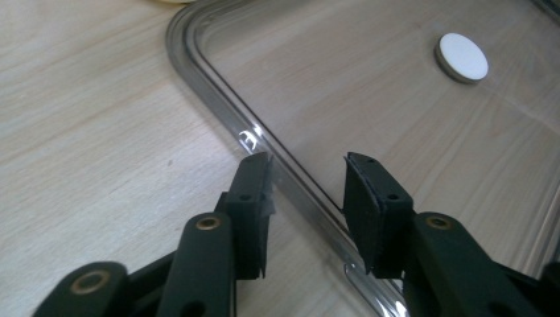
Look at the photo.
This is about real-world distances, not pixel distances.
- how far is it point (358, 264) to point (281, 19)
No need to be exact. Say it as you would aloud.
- Thirteen centimetres.
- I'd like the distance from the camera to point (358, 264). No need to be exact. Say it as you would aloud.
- Eleven centimetres.
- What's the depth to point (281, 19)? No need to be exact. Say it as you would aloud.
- Fifteen centimetres.
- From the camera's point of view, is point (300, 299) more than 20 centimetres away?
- Nope.
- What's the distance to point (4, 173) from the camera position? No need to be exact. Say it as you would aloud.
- Nine centimetres.
